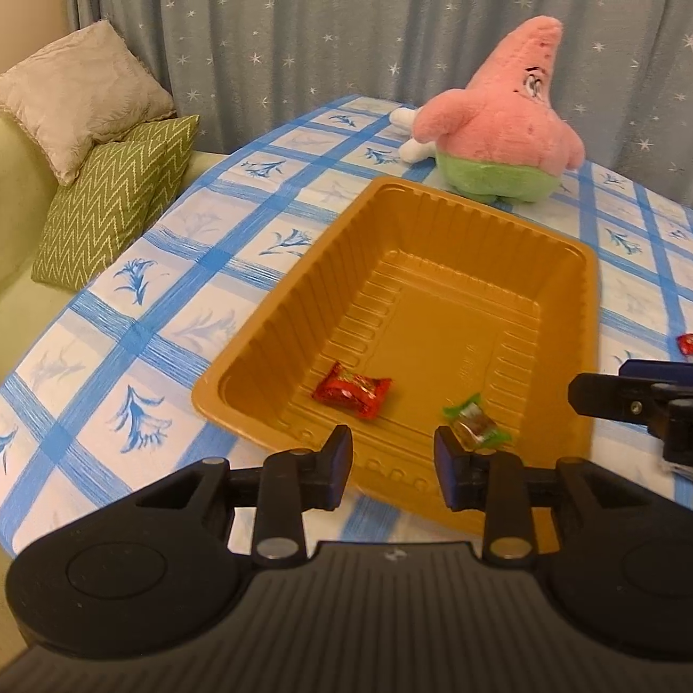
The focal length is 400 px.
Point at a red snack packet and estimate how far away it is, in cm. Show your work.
Location: (341, 388)
Edge pixels: (323, 378), (383, 401)
Size in the image = √((383 - 323)² + (401 - 378)²) = 64 px
Physical size ≈ 4.2 cm
Depth = focal length · physical size / size in the image = 400 · 4.2 / 64 = 26.2 cm
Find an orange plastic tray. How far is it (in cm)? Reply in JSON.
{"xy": [451, 297], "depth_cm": 34.7}
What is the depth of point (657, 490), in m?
0.242
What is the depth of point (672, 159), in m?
0.595
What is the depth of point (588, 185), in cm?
54.9
